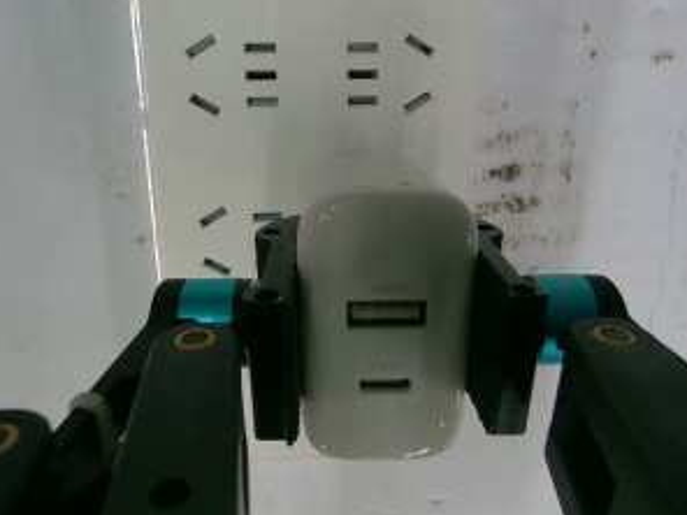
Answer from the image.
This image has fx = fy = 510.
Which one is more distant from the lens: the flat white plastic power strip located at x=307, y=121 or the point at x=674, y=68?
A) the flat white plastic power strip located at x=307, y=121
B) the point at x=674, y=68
B
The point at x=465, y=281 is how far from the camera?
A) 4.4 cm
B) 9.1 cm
B
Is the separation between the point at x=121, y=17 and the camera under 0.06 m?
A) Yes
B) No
B
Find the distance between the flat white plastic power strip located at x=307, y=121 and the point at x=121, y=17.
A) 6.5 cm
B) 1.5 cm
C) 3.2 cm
A
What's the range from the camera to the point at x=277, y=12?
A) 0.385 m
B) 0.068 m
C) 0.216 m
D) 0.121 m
D
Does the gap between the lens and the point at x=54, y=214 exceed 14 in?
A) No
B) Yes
A
